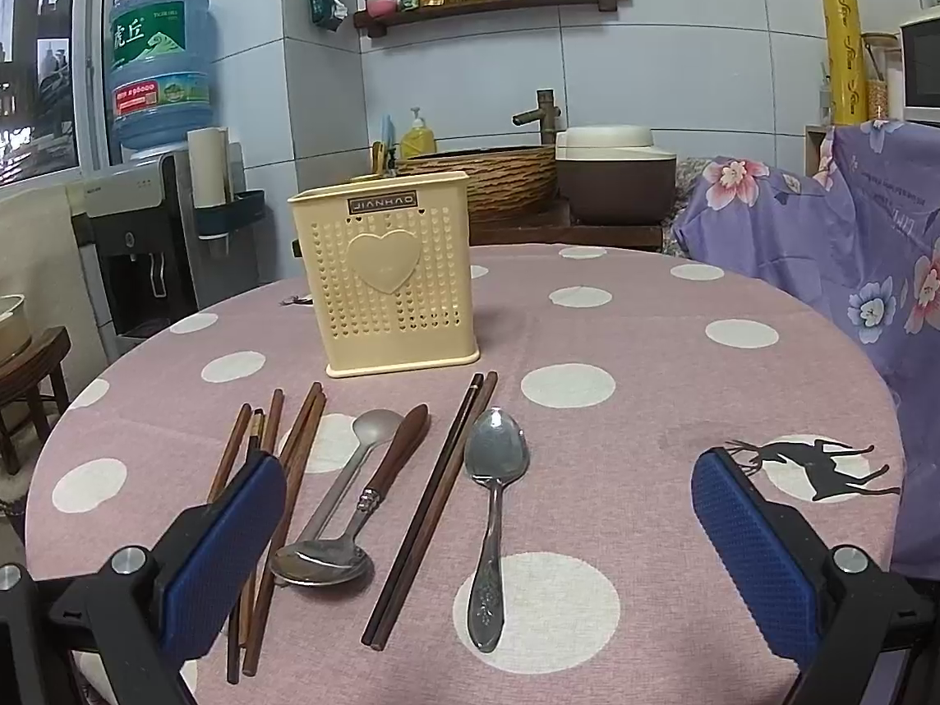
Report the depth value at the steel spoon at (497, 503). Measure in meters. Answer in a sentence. The distance between the lens and the steel spoon at (497, 503) is 0.256 meters.
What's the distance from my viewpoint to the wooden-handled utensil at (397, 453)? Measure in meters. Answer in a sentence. The wooden-handled utensil at (397, 453) appears at a camera distance of 0.295 meters.
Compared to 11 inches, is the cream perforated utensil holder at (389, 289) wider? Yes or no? no
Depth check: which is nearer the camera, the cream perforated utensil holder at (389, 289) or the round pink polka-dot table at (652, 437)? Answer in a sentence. Of the round pink polka-dot table at (652, 437) and the cream perforated utensil holder at (389, 289), the one nearer the lens is the round pink polka-dot table.
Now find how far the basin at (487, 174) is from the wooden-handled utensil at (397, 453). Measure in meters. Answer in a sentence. Going straight from the wooden-handled utensil at (397, 453) to the basin at (487, 174) covers 0.773 meters.
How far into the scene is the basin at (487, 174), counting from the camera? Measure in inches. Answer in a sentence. The camera is separated from the basin at (487, 174) by 38.6 inches.
